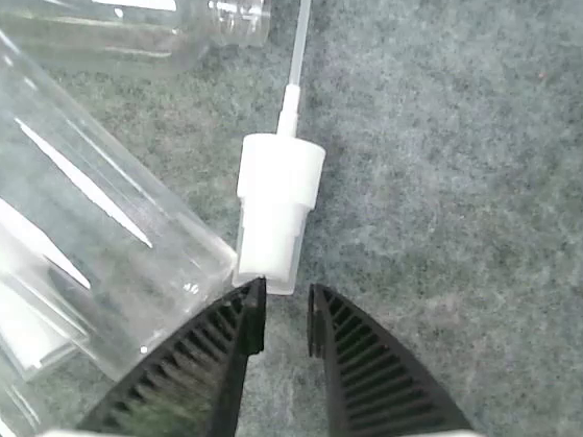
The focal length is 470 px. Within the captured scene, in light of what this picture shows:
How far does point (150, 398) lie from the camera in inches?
3.41

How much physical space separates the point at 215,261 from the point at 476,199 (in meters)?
0.081

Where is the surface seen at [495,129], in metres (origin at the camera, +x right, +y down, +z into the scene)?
(0.063, -0.027, 0.142)

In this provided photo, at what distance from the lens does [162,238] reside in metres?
0.145

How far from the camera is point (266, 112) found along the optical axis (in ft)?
0.485

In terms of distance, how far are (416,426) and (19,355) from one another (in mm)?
115

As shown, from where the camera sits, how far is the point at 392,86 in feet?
0.479

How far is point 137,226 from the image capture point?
14.6 centimetres

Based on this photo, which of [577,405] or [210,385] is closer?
[210,385]

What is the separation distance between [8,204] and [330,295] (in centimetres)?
10.4

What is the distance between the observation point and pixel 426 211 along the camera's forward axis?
0.141 meters

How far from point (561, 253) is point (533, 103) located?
0.047 meters

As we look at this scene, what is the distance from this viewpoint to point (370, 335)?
0.106 metres

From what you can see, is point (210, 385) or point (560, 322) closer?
point (210, 385)

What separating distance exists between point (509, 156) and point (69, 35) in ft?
0.469

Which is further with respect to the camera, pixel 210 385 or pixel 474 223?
pixel 474 223

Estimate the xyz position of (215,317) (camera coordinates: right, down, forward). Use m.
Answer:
(-0.018, 0.024, 0.113)

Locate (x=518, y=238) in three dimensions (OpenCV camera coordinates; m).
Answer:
(0.068, 0.006, 0.138)

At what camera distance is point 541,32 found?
144 mm

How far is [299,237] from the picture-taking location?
13.0 cm

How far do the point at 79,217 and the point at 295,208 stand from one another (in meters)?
0.069
